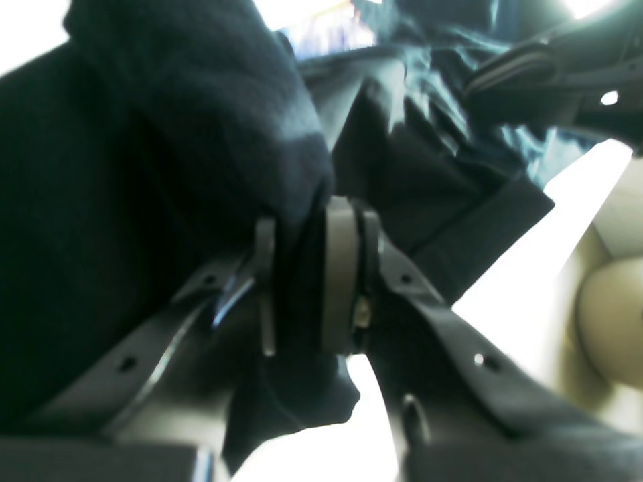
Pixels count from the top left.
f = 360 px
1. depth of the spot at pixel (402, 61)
~19.5 centimeters
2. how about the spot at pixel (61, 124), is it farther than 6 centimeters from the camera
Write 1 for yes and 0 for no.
1
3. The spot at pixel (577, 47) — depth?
~16.1 centimeters
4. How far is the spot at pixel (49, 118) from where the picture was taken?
~12.6 centimeters
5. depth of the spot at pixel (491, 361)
~6.3 centimeters
